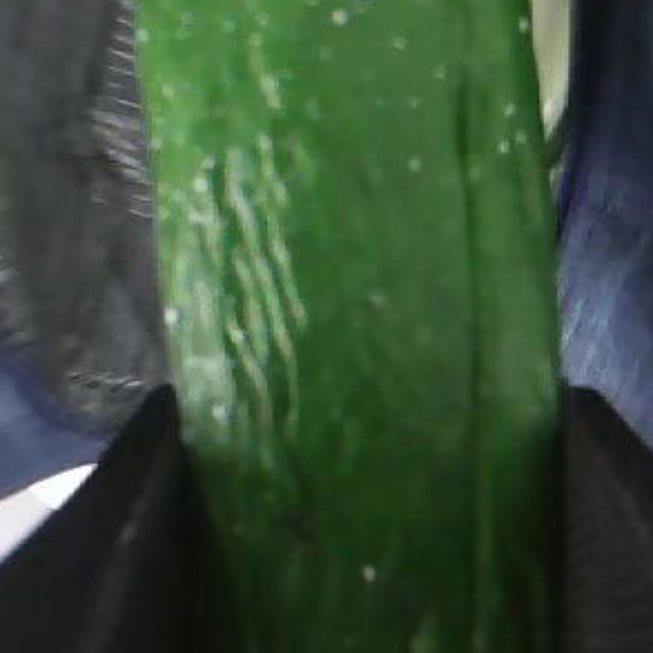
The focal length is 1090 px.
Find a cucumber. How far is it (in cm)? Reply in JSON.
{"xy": [344, 94], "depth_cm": 9.2}
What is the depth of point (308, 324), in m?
0.092
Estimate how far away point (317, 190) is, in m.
0.092
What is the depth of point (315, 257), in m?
0.092
